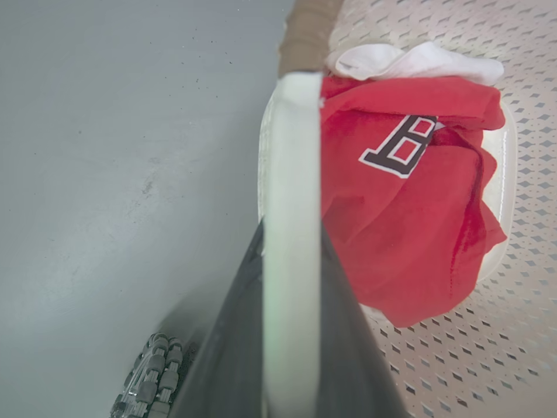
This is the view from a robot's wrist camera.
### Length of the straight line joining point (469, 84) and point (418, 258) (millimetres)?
135 millimetres

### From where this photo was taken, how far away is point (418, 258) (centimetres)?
20.6 centimetres

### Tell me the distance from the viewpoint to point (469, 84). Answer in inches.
7.8 inches

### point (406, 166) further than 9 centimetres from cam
yes

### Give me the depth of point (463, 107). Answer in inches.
7.8 inches

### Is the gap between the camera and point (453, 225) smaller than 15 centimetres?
no

